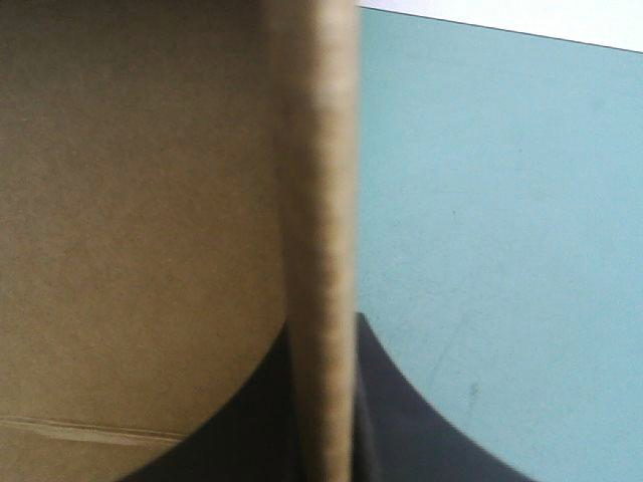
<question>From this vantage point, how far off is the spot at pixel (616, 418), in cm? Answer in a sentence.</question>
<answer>The distance between the lens and the spot at pixel (616, 418) is 36.6 centimeters.</answer>
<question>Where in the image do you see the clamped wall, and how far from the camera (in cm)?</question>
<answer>(501, 202), 44.2 centimeters</answer>
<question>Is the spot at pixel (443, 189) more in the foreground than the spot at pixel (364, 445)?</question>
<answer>no</answer>
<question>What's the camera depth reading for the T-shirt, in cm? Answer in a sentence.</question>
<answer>This photo doesn't show any T-shirt.</answer>
